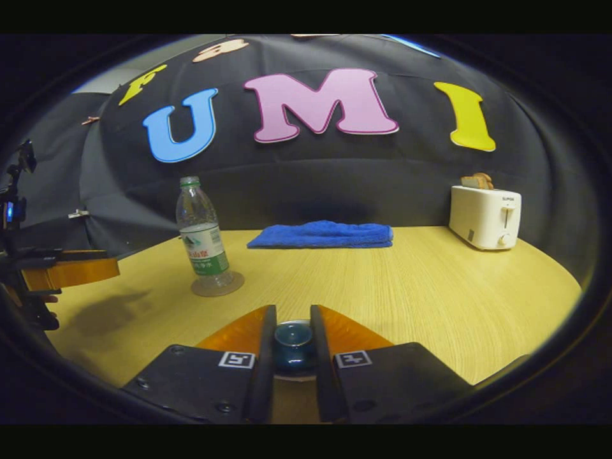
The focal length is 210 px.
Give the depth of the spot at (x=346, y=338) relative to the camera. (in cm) Maybe 8.9 cm.
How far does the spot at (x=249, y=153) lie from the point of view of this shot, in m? Close to 0.516 m.
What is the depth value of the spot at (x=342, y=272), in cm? Roughly 34.5 cm from the viewpoint.
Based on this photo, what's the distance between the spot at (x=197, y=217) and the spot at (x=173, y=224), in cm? Roughly 51.5 cm.
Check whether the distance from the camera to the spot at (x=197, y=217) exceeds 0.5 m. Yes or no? no
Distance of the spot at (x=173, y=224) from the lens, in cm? Estimated at 65.6 cm.
